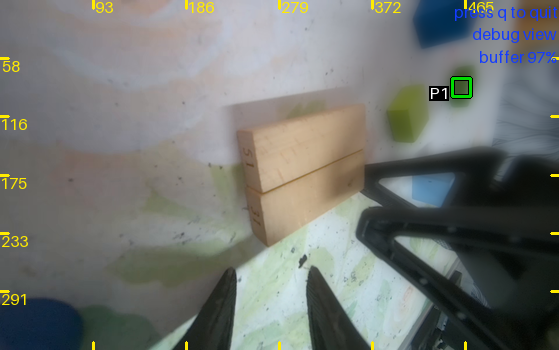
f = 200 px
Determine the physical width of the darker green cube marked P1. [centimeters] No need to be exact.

3 cm

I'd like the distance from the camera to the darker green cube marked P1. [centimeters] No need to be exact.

21 cm

